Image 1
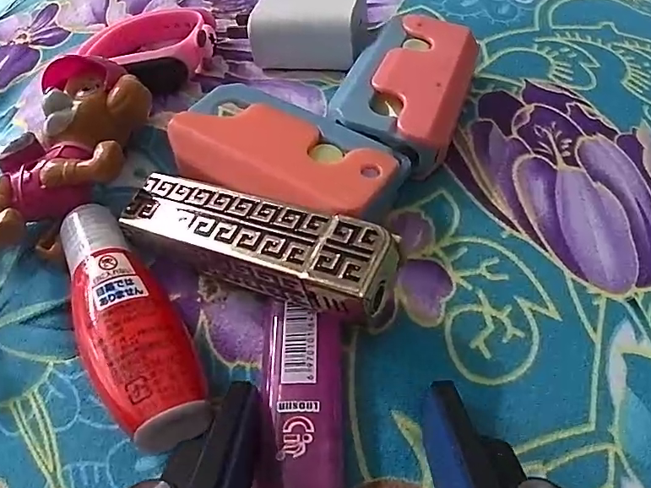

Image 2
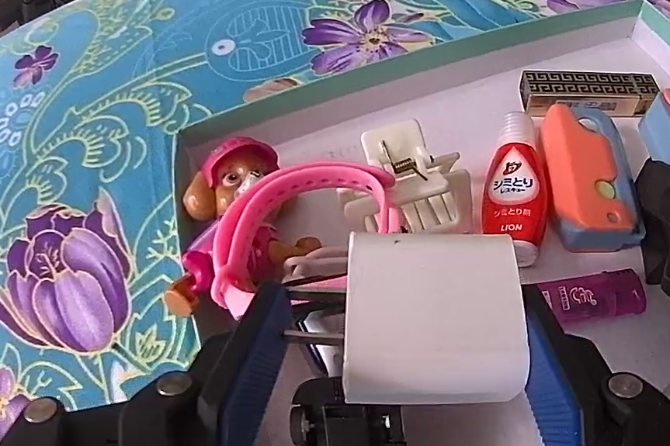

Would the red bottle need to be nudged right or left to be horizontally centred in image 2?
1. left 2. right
1
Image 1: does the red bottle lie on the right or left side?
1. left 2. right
1
